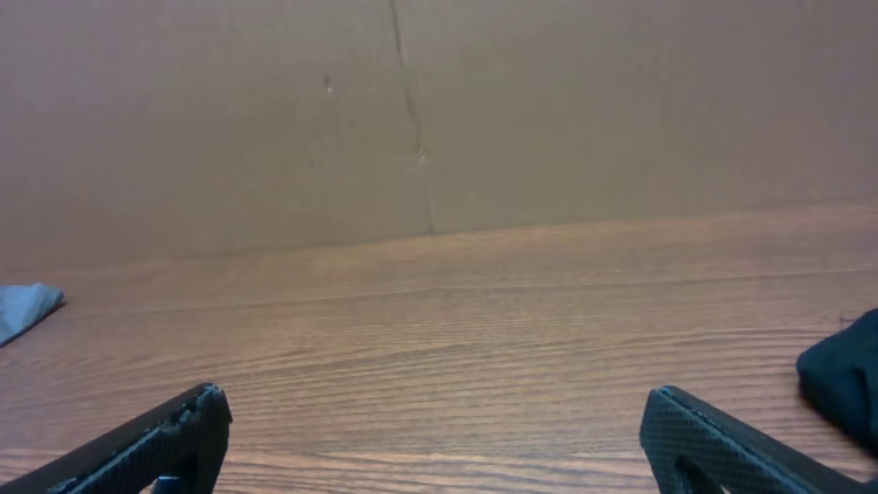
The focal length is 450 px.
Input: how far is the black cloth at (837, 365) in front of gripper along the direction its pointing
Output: 14.8 cm
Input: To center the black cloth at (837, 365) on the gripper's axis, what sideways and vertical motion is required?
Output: Right: 24.9 cm, then down: 11.1 cm
